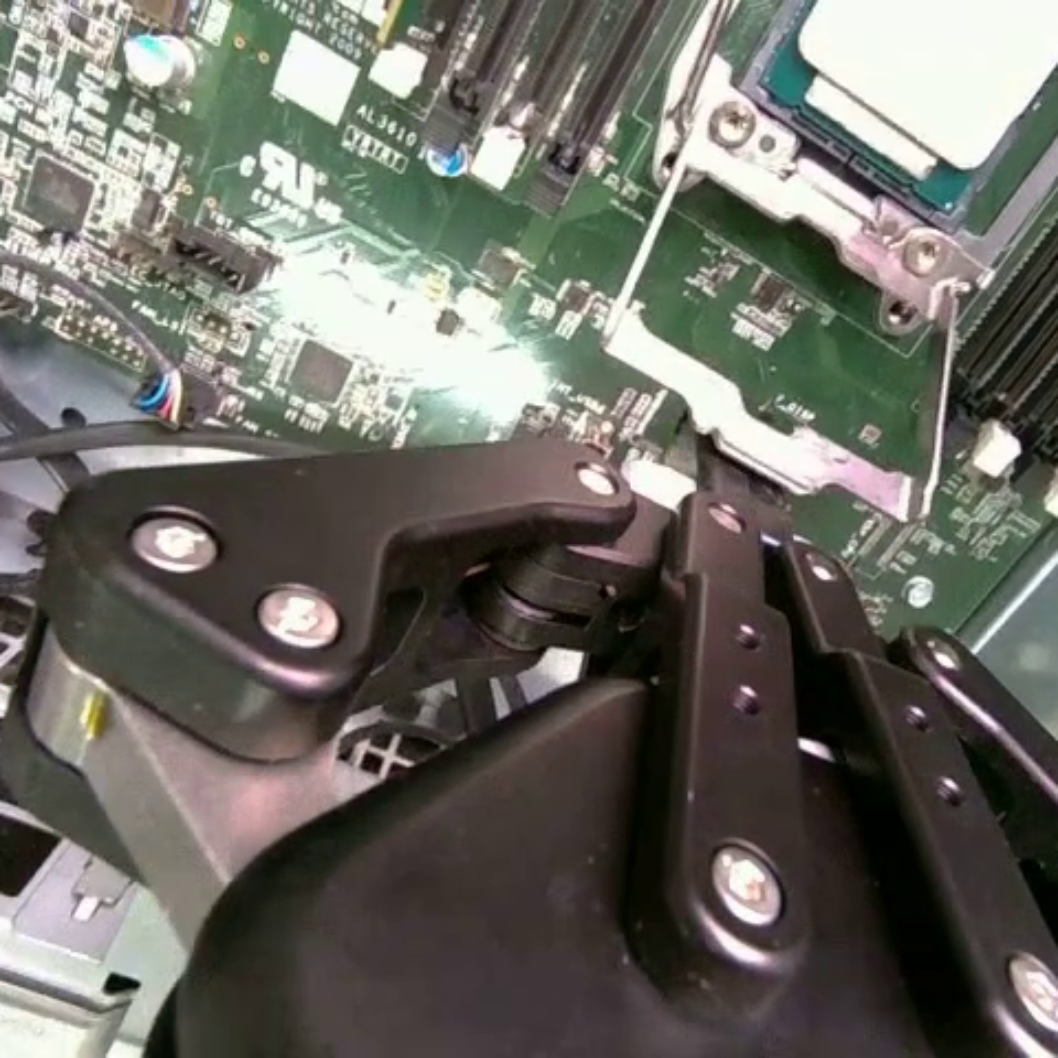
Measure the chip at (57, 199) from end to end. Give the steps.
Actual size ≈ 1.3 cm
Edge pixels: (47, 230), (68, 167)
Size in the image = √((68 - 47)² + (230 - 167)²) = 66 px
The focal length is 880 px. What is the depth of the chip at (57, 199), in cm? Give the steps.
Depth = focal length × actual size / size in the image = 880 × 1.3 / 66 = 17.3 cm
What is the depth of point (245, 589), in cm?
7.0
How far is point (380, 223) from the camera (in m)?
0.175
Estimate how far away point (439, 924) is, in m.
0.057
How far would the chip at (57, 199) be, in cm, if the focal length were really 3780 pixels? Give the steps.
Depth = focal length × actual size / size in the image = 3780 × 1.3 / 66 = 74.5 cm
